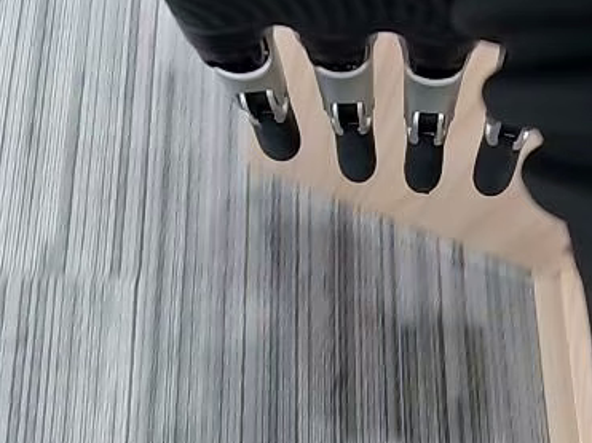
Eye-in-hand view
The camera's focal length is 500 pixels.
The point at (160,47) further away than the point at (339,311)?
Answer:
Yes
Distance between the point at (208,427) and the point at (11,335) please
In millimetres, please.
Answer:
220 millimetres
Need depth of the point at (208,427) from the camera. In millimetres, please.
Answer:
553 millimetres
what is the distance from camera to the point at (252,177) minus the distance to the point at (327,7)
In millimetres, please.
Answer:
578 millimetres
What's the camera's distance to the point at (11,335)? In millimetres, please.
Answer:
570 millimetres
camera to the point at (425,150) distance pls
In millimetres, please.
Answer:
172 millimetres
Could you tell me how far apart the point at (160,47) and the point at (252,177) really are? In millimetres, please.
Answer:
197 millimetres
